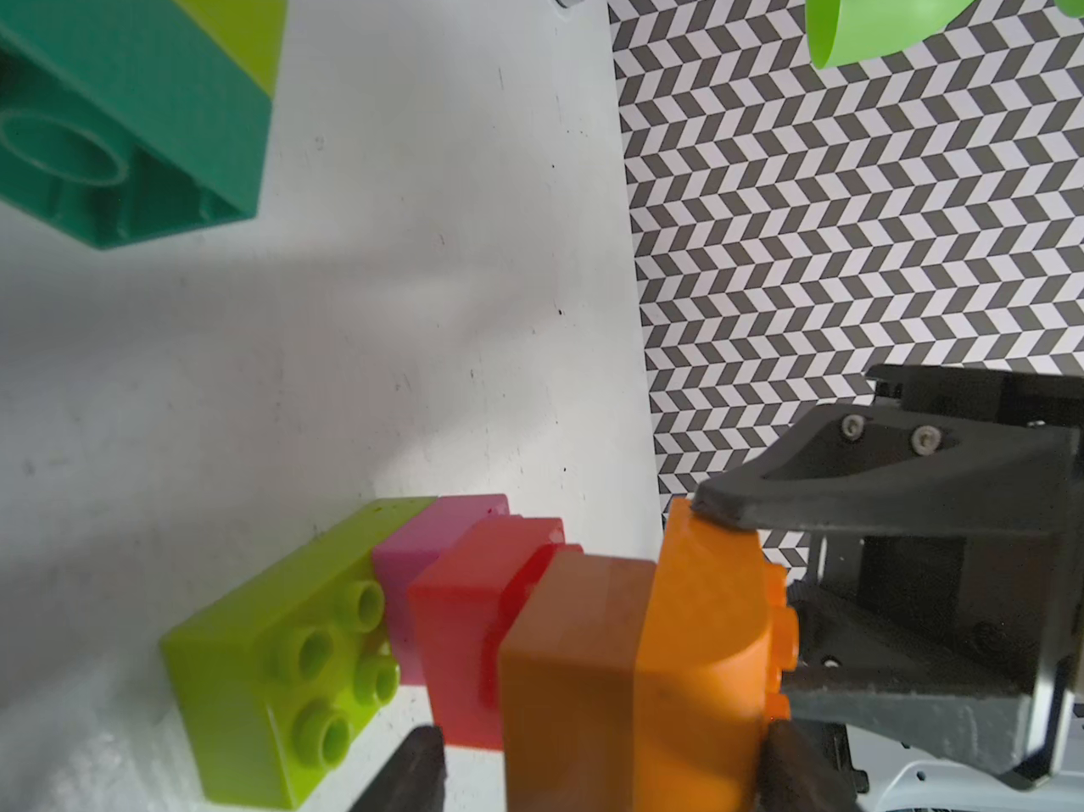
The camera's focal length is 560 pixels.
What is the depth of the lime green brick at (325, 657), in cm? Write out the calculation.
Physical size ≈ 3.4 cm
Edges: (268, 568), (367, 722)
Size in the image = √((367 − 268)² + (722 − 568)²) = 183 px
Depth = focal length × physical size / size in the image = 560 × 3.4 / 183 = 10.4 cm
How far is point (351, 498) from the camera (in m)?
0.14
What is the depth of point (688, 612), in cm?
8.9
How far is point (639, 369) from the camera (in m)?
0.58
